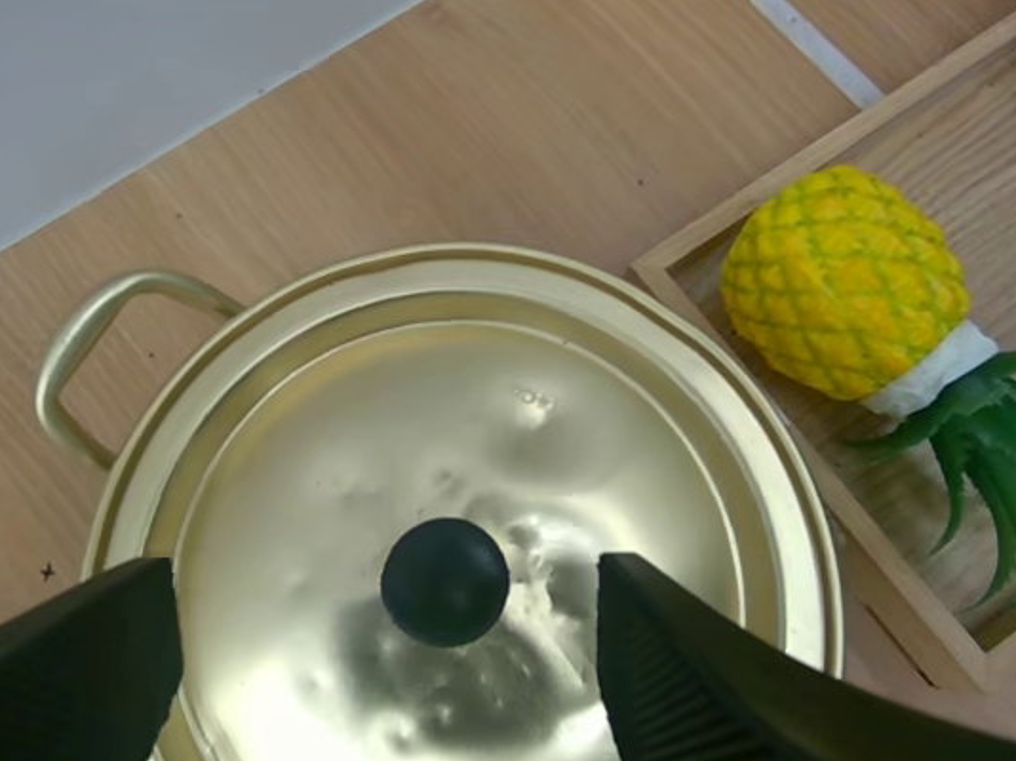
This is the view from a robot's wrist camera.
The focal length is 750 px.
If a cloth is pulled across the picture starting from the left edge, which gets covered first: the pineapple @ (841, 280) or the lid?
the lid
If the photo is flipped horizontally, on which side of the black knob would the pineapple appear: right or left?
left
